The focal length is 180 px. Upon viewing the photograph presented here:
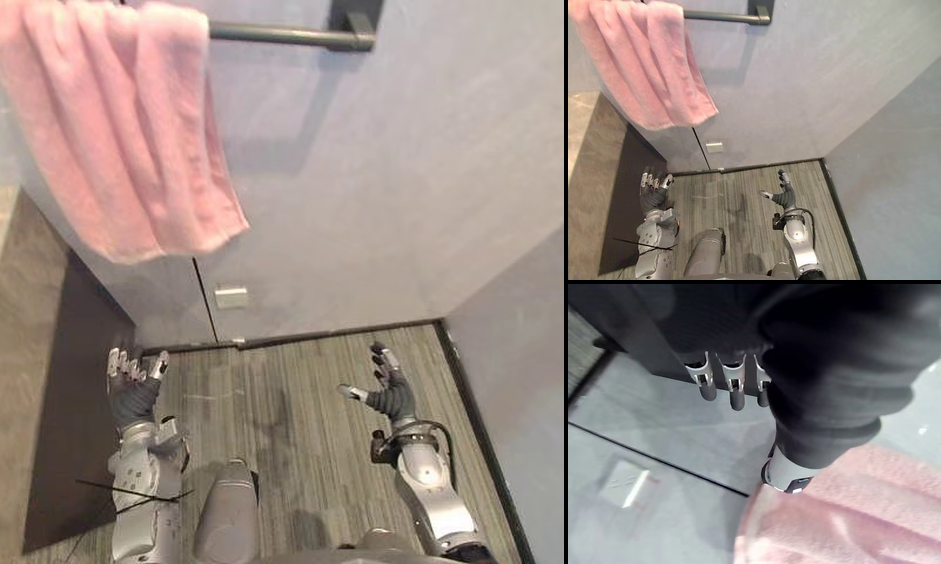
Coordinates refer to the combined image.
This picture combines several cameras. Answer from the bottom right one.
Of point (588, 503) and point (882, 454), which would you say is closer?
point (882, 454)

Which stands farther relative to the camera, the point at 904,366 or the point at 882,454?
the point at 882,454

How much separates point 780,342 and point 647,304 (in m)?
0.049

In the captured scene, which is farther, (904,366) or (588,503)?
(588,503)

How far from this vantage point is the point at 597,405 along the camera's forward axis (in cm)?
54.0

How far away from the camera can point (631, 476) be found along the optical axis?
402mm

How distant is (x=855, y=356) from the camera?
0.066 m

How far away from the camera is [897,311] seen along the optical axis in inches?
2.15

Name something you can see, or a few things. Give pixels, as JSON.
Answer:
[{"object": "towel", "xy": [841, 516]}]

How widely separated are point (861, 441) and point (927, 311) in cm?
7.4

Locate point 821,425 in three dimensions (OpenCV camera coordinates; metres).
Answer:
(0.035, -0.003, 0.099)

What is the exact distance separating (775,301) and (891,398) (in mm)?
68

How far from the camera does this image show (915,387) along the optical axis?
0.325 meters

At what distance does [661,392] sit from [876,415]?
54.0cm

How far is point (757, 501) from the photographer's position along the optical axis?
0.295m

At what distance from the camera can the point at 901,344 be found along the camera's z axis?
0.061m

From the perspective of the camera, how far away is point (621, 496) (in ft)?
1.263

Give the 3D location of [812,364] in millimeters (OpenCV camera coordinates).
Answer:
(23, -28, 75)
